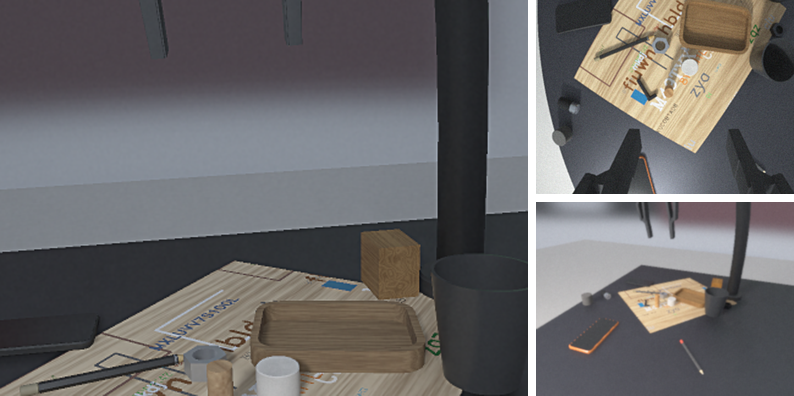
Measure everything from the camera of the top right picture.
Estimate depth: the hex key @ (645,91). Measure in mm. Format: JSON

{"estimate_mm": 420}

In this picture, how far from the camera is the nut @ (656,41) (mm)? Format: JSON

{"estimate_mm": 390}

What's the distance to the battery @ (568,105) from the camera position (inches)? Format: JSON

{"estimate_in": 16.3}

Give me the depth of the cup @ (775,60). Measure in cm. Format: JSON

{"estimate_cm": 38.6}

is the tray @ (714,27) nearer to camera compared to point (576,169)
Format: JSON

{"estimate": true}

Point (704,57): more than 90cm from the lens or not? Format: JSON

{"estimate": false}

